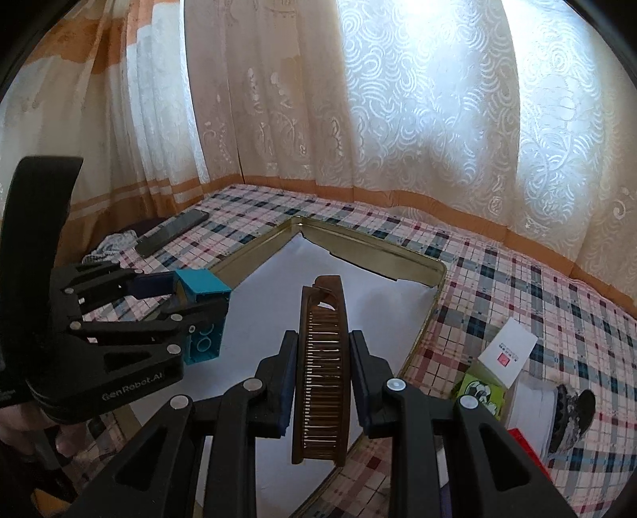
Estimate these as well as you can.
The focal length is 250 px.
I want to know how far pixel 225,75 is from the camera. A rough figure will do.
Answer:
385 millimeters.
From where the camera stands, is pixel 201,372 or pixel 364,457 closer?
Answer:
Pixel 364,457.
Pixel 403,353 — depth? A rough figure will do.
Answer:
195 millimeters.
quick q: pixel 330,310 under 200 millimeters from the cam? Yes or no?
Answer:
Yes.
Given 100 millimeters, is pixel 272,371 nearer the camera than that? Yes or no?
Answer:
Yes.
